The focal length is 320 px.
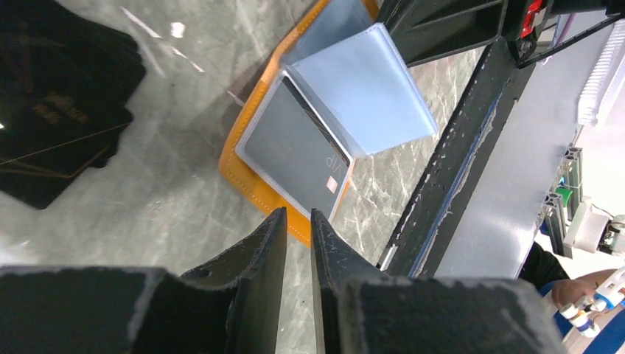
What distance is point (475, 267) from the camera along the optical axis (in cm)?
50.1

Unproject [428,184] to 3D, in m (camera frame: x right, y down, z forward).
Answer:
(0.125, 0.005, 0.340)

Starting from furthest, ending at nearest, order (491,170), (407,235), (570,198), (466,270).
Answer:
1. (570,198)
2. (466,270)
3. (491,170)
4. (407,235)

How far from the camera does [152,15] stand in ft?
0.464

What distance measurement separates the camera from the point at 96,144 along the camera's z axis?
13.5 cm

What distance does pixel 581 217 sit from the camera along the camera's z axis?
0.874 m

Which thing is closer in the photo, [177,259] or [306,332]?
[177,259]

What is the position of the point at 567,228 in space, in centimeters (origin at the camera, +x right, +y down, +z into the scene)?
(71.4, 13.7, 87.7)

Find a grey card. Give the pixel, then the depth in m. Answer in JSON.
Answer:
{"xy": [295, 147], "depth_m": 0.181}

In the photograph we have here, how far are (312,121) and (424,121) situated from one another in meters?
0.066

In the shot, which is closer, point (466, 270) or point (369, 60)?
point (369, 60)

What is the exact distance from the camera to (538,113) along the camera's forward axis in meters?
0.516

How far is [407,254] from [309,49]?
250 mm

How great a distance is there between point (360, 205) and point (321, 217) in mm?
150

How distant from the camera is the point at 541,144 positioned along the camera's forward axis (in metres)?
0.575

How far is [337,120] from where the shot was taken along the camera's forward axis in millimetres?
200

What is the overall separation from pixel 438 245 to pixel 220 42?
335 millimetres

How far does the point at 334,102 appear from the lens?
0.628 feet
